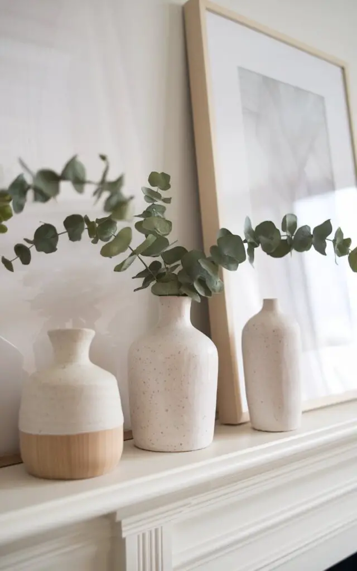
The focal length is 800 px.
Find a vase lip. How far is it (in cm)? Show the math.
Position in the image: (71, 330)
Edges: (47, 331), (93, 329)
Span in the image = sqrt((93 - 47)**2 + (331 - 329)**2) = 46 px
Physical span ~ 5.5 cm
Depth = focal length * physical span / span in the image = 800 * 5.5 / 46 = 95.7 cm
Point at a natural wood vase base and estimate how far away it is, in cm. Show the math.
Position in the image: (71, 453)
Edges: (21, 456), (121, 451)
Span in the image = sqrt((121 - 21)**2 + (456 - 451)**2) = 100 px
Physical span ~ 11.4 cm
Depth = focal length * physical span / span in the image = 800 * 11.4 / 100 = 91.2 cm
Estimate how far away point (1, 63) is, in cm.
106.6
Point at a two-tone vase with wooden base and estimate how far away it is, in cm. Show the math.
Position in the image: (71, 413)
Edges: (69, 478), (73, 329)
Span in the image = sqrt((73 - 69)**2 + (478 - 329)**2) = 149 px
Physical span ~ 17.0 cm
Depth = focal length * physical span / span in the image = 800 * 17.0 / 149 = 91.3 cm
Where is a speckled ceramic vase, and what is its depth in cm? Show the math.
Position in the image: (173, 383)
Edges: (170, 451), (175, 296)
Span in the image = sqrt((175 - 170)**2 + (451 - 296)**2) = 155 px
Physical span ~ 19.9 cm
Depth = focal length * physical span / span in the image = 800 * 19.9 / 155 = 102.7 cm
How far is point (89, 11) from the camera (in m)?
1.174
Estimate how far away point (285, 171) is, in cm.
138.3
